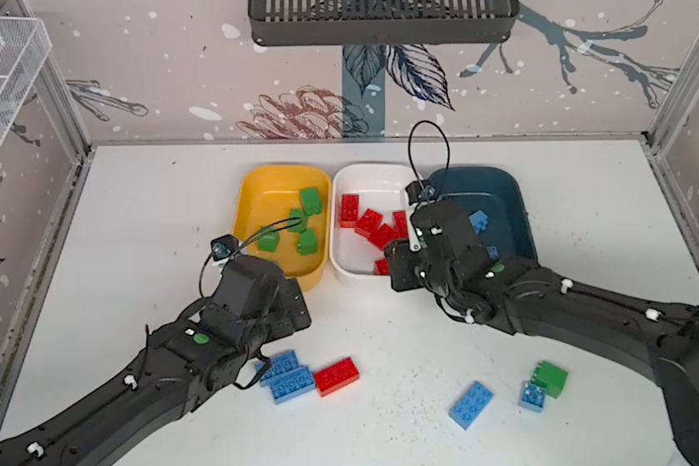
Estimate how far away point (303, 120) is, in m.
1.248
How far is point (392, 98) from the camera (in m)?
1.212
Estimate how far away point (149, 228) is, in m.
1.099
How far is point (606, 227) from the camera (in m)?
1.092
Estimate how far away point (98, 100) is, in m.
1.198
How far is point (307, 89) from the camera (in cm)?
119.3
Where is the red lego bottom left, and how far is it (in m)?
(342, 373), 0.908 m
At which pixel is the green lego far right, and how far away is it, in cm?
(553, 379), 88.9 cm
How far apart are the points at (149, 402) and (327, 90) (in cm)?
78.4
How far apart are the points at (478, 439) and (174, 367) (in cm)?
49.0
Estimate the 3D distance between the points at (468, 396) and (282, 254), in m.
0.387
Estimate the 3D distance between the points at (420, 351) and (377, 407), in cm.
11.3
